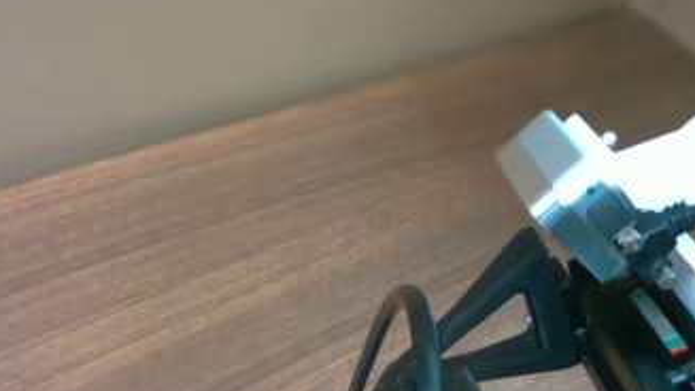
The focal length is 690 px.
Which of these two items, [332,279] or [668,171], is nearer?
[668,171]

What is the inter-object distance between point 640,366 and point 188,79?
1.545 feet

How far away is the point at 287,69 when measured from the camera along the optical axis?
64.3 centimetres

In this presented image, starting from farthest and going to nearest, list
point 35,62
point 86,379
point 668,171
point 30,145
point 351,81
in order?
point 351,81
point 30,145
point 35,62
point 86,379
point 668,171

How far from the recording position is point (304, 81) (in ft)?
2.20

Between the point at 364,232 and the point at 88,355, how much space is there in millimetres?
218

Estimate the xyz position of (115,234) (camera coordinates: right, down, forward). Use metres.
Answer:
(-0.167, 0.028, 0.532)

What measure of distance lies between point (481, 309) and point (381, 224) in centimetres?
31.8

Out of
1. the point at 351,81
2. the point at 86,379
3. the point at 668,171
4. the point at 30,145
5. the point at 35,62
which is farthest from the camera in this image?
the point at 351,81

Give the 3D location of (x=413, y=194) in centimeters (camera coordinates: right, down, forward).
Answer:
(6.0, -0.1, 61.0)

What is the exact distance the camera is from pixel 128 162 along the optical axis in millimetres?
582

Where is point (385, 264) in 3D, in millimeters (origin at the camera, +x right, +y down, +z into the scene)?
(32, 54, 552)

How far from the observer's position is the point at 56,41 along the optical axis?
499 millimetres

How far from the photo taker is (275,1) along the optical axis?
580mm

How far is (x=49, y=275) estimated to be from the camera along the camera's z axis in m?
0.50

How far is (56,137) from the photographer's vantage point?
55.7cm

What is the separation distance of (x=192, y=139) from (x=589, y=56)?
1.631ft

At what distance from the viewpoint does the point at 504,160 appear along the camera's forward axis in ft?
0.68

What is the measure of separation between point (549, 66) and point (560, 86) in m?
0.03

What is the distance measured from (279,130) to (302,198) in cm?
8.4

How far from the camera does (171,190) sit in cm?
56.8

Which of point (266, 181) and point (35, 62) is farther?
point (266, 181)
